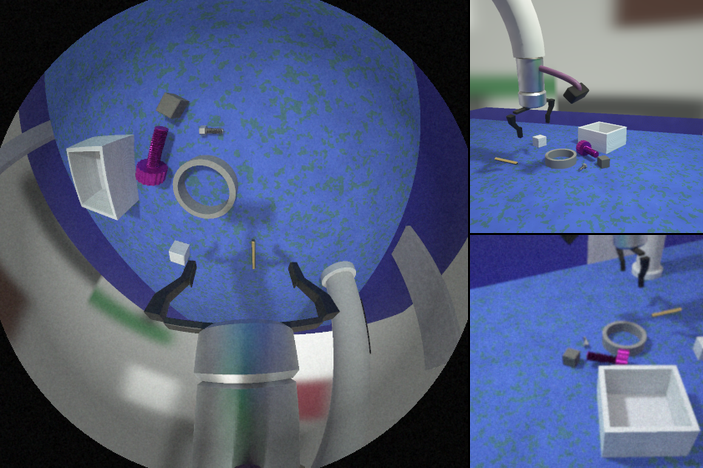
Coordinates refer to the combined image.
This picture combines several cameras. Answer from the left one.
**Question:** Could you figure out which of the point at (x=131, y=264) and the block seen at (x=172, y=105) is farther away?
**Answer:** point at (x=131, y=264)

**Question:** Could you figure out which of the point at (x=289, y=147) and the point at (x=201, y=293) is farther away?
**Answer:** point at (x=201, y=293)

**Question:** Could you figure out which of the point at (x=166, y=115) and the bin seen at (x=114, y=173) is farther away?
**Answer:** bin seen at (x=114, y=173)

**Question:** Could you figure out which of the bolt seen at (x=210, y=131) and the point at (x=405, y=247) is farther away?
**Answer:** point at (x=405, y=247)

